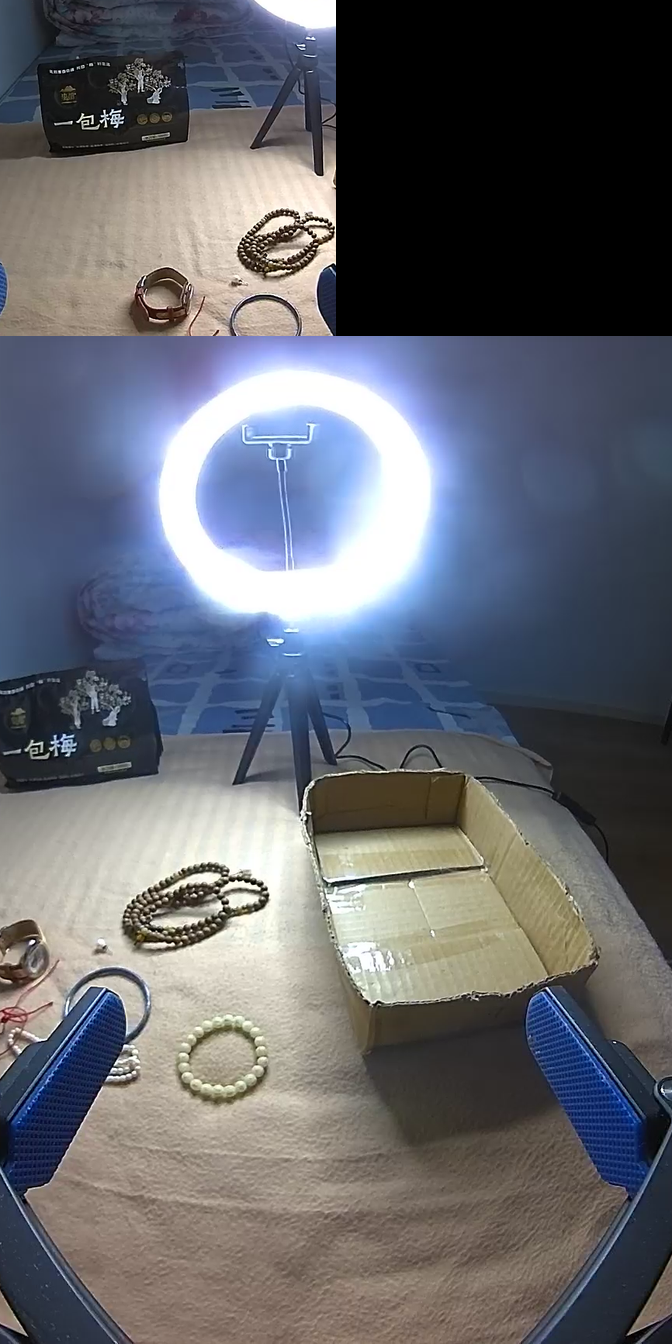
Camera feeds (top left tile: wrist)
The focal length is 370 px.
Prompt: Work out how long the black snack bag at (113, 104) is.
Response: Roughly 23.1 centimeters

Prompt: From this photo, how wide is the black snack bag at (113, 104)?
Response: Roughly 14.8 centimeters

Prompt: What's the depth of the tripod at (311, 89) in this frame?
Response: Roughly 50.7 centimeters

Prompt: Of the two, the black snack bag at (113, 104) and the brown leather watch at (165, 297), which one is farther back?
Response: The black snack bag

